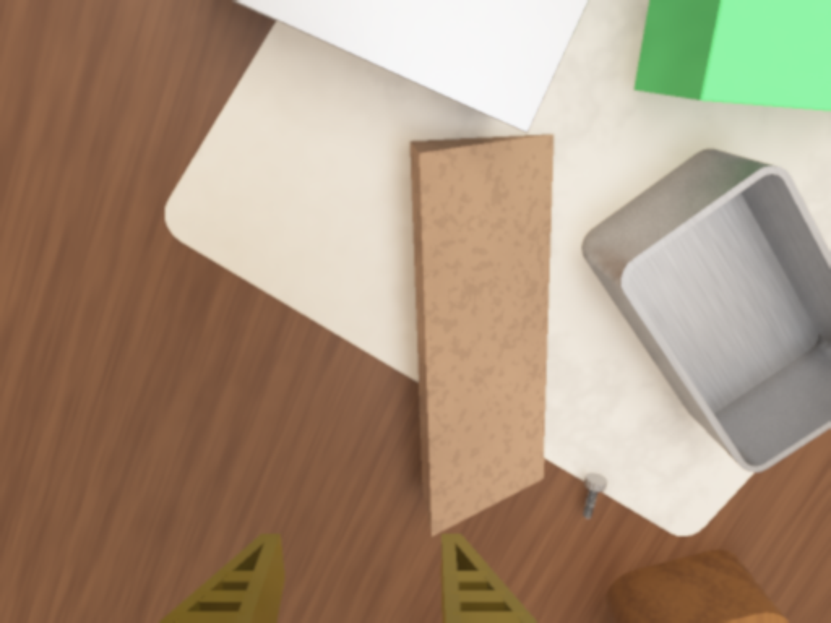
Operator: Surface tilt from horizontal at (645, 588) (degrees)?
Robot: 90 deg
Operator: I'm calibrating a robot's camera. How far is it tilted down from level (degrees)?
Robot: 69 deg
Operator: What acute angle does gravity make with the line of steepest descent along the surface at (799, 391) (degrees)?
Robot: 0 deg
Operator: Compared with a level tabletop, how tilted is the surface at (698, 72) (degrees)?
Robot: 89 deg
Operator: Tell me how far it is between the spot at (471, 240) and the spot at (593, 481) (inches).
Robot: 5 inches
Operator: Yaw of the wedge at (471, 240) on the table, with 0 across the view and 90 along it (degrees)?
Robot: 88 deg
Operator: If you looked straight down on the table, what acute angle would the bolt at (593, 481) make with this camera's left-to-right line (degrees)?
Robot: 82 deg
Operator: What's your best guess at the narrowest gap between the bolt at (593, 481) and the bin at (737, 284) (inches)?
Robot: 2 inches
